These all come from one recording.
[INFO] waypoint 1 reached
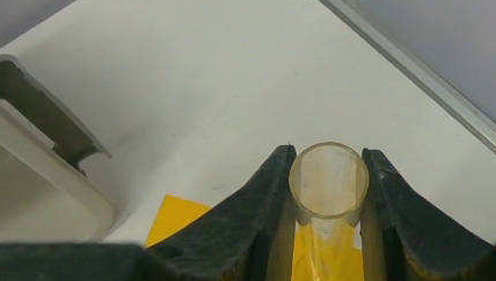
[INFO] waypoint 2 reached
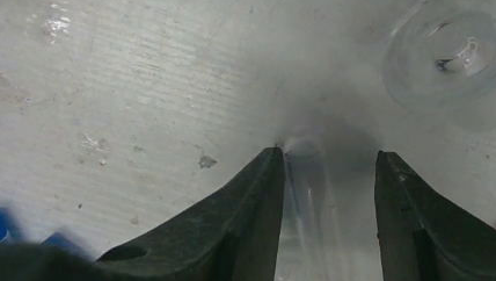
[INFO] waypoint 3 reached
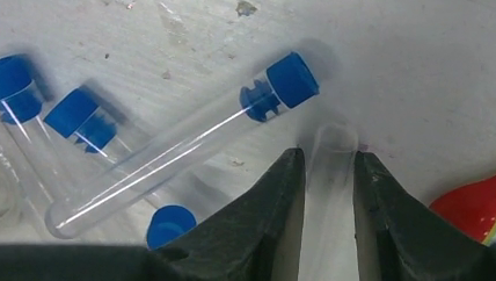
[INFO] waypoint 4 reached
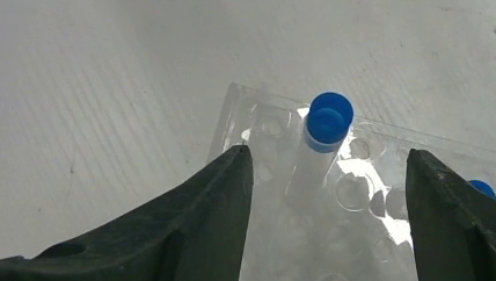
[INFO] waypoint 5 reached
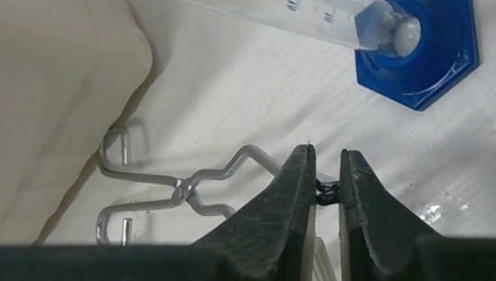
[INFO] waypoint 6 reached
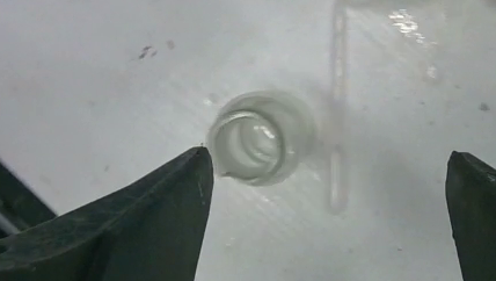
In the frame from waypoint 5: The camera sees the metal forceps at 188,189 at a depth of 0.287 m.
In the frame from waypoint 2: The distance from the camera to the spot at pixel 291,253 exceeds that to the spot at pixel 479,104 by 0.029 m.
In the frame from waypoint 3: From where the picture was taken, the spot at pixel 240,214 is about 0.096 m away.
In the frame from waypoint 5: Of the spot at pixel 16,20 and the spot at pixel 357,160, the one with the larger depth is the spot at pixel 16,20.
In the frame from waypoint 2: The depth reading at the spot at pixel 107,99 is 0.153 m.
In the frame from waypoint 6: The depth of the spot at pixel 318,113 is 0.292 m.
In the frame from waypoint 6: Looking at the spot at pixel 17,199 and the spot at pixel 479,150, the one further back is the spot at pixel 17,199.
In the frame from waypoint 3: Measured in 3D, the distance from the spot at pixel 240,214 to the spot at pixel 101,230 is 0.102 m.
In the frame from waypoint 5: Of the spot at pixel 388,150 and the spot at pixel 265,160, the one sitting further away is the spot at pixel 265,160.
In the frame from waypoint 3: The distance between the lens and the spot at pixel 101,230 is 0.185 m.
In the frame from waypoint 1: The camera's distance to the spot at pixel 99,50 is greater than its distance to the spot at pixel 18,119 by 0.166 m.
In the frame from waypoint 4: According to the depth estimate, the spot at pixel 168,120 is 0.233 m from the camera.
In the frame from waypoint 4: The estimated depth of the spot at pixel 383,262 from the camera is 0.214 m.
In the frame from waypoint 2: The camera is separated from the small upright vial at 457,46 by 0.131 m.
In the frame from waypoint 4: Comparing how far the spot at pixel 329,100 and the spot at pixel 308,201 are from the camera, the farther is the spot at pixel 308,201.
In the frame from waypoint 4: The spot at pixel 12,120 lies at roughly 0.241 m from the camera.
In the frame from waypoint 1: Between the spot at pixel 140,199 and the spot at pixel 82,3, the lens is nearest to the spot at pixel 140,199.
